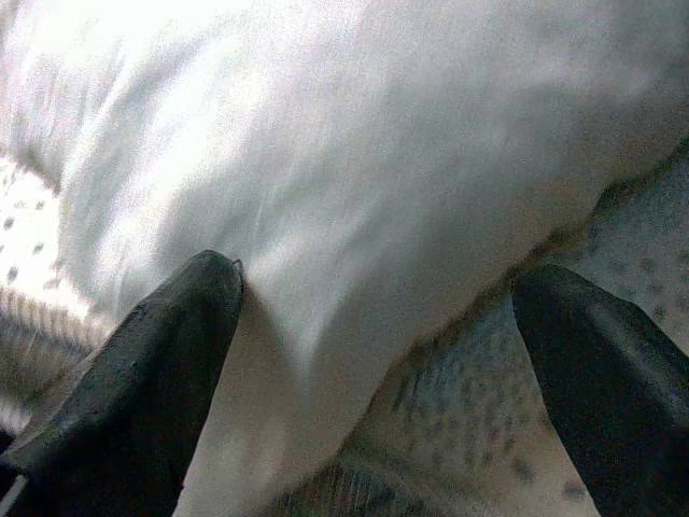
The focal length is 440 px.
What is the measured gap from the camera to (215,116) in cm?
10.3

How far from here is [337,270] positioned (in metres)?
0.095

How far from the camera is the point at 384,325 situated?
0.345ft

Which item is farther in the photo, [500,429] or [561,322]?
[500,429]

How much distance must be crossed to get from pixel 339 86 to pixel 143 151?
5.2 centimetres

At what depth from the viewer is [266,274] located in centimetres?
9.8

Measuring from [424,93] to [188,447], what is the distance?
8.4 centimetres

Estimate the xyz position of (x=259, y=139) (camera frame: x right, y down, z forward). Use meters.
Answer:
(-0.019, -0.026, 0.099)

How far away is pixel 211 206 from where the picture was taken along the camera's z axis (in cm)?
10.0

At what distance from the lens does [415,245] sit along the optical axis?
0.324 feet

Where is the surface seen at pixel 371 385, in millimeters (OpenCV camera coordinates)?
(7, 34, 117)

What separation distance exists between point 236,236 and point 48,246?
0.619 ft

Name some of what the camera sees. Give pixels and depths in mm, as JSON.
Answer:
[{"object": "pillow", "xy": [366, 151], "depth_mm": 95}]

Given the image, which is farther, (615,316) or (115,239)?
(115,239)

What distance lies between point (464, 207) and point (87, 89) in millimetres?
114

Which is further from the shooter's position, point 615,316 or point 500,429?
point 500,429

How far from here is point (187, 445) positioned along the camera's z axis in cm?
7.6

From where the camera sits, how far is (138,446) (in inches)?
2.38
